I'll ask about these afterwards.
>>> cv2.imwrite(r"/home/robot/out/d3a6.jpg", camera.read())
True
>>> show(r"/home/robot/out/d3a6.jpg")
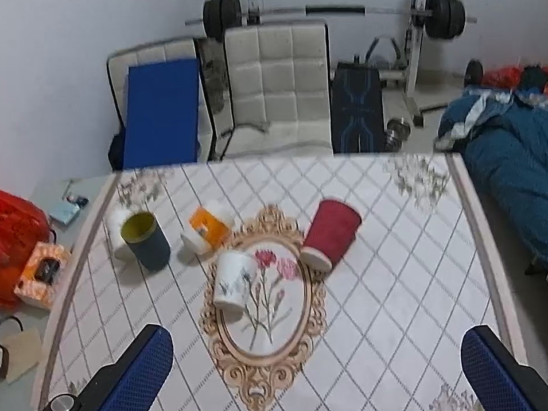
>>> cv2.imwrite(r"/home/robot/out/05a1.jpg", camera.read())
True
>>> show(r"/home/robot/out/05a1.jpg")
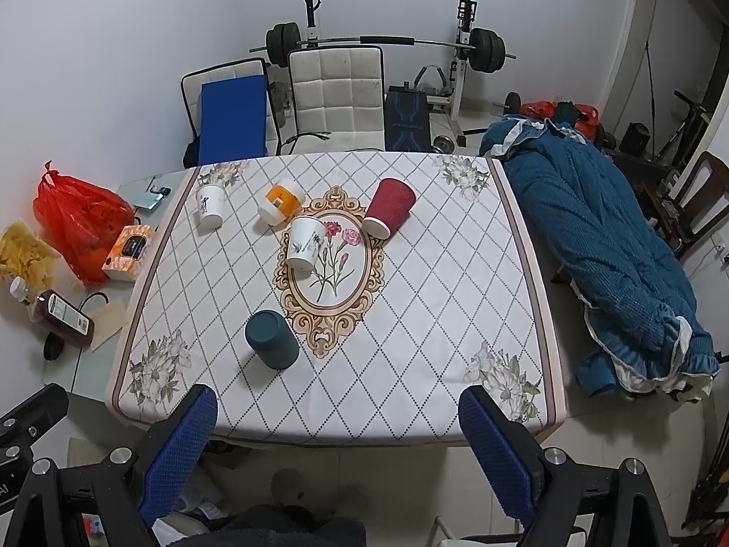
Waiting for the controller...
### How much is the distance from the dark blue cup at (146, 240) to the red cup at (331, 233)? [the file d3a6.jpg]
Approx. 32.4 centimetres

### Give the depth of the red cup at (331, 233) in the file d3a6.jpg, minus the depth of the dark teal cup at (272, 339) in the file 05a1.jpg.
15.0 centimetres

